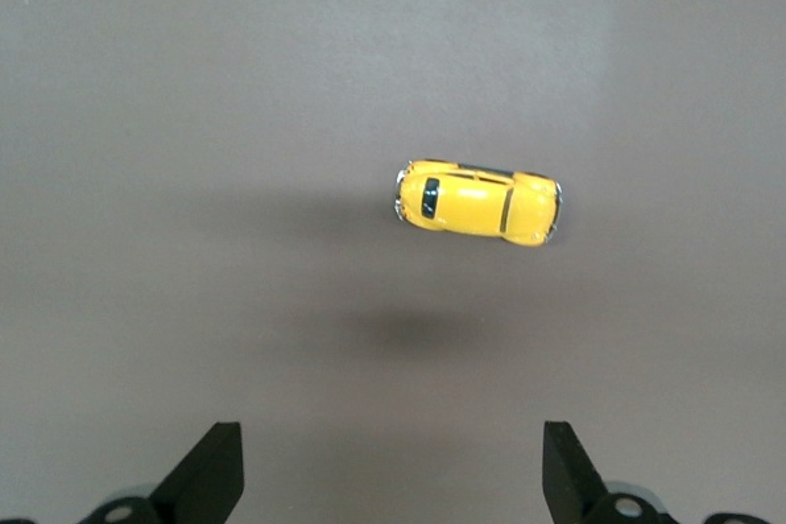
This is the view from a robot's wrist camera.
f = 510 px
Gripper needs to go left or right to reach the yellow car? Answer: right
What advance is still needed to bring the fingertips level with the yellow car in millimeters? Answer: 170 mm
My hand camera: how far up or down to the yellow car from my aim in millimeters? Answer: 76 mm up
